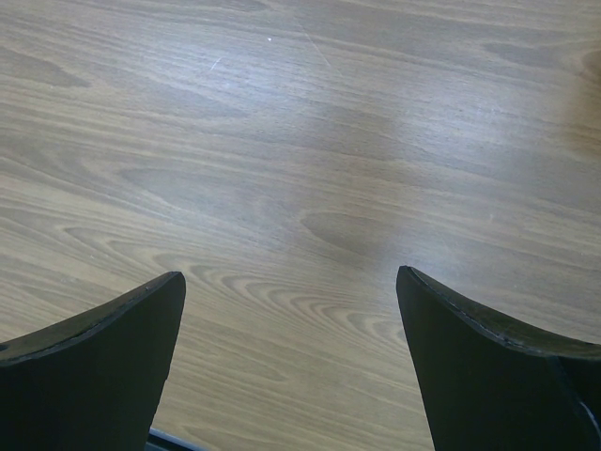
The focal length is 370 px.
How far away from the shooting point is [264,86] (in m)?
0.266

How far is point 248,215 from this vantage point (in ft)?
0.964

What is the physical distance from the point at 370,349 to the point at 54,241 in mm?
299

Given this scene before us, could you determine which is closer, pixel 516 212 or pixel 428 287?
pixel 428 287

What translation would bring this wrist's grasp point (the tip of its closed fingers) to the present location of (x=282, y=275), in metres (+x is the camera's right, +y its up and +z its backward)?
(-0.011, -0.019, -0.152)

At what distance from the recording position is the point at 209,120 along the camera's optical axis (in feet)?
0.921

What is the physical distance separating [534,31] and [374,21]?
98mm

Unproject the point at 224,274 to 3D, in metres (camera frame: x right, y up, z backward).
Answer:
(-0.065, -0.039, -0.311)

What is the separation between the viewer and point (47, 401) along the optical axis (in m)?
0.071

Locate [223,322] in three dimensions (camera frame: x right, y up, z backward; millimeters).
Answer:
(-68, -82, -323)

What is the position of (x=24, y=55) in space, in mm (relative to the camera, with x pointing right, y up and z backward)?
(-226, 140, -299)

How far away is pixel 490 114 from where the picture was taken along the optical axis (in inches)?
9.49

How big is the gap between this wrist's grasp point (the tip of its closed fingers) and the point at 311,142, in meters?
0.146

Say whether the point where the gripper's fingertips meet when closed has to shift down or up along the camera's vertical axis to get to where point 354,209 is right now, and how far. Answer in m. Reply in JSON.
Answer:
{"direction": "up", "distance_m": 0.033}

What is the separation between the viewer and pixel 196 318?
32.8cm

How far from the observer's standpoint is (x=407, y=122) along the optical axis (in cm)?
25.3

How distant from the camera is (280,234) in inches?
11.50

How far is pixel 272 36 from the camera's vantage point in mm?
257

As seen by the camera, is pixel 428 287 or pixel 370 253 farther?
pixel 370 253

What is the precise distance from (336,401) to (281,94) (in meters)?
0.256

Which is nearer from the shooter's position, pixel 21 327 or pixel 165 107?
pixel 165 107

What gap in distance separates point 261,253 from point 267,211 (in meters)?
0.035

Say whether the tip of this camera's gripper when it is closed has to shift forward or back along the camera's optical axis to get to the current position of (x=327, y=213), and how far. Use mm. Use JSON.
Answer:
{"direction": "forward", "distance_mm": 131}

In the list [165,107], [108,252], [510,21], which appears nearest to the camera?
[510,21]

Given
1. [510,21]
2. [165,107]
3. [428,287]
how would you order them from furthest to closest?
[165,107]
[510,21]
[428,287]

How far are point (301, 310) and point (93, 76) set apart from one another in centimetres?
25.0

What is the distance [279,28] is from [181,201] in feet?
0.493
